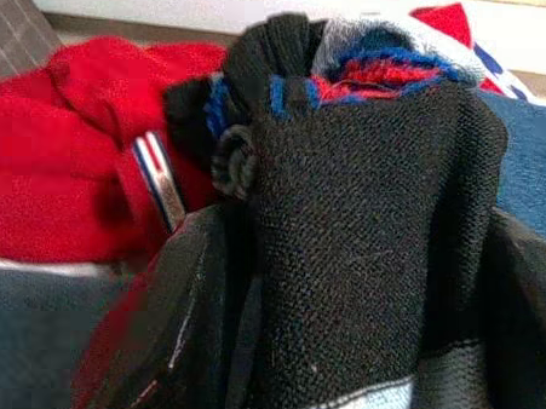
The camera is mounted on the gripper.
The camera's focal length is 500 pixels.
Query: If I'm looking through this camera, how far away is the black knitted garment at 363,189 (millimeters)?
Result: 77
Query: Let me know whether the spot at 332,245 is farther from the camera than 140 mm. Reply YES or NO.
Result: NO
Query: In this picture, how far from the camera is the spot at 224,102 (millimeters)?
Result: 120
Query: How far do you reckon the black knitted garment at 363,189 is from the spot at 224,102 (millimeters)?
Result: 55
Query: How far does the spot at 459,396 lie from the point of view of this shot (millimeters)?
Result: 77
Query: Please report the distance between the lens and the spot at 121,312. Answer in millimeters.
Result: 72
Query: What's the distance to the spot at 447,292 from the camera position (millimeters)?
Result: 81
